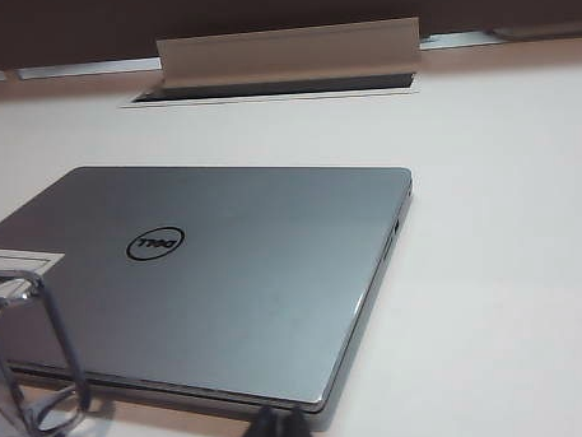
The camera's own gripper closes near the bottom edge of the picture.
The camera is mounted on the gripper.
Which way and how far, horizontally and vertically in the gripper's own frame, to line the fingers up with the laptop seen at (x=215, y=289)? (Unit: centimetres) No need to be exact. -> 7 centimetres left, 15 centimetres down.
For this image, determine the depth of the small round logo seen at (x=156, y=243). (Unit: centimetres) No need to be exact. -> ~41 centimetres.
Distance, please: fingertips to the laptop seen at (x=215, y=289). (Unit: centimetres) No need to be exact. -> ~26 centimetres.
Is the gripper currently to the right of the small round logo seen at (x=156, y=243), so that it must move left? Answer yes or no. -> Yes.
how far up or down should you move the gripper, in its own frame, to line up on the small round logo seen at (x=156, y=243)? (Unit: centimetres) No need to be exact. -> 15 centimetres down.
